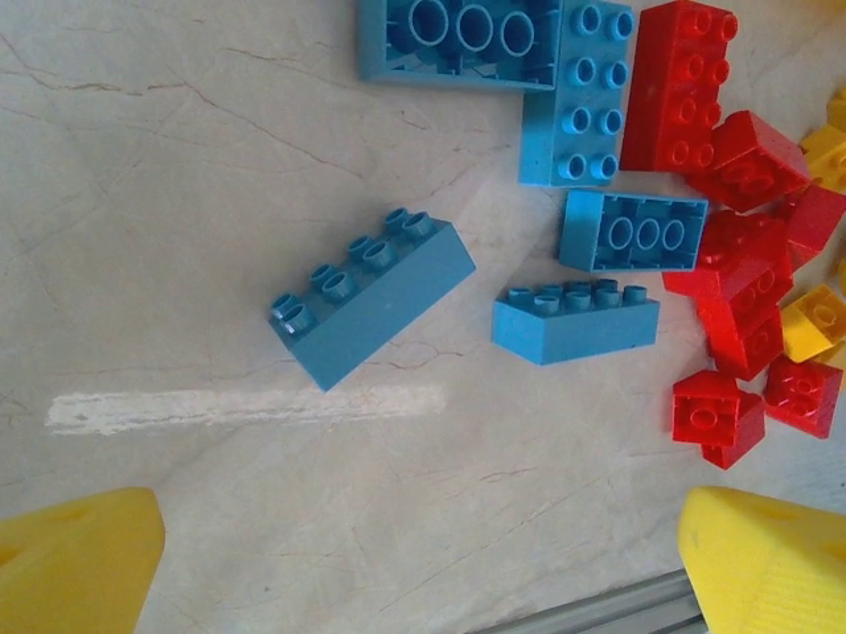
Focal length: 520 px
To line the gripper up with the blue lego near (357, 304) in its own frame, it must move 0.8 cm up.
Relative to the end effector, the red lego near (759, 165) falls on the right.
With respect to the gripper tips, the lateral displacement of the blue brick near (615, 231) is 8.3 cm to the right.
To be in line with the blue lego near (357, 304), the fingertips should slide 1.8 cm to the left.
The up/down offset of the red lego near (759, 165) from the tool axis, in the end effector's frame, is 3.4 cm up.
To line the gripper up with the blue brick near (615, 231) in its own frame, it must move 1.1 cm up.
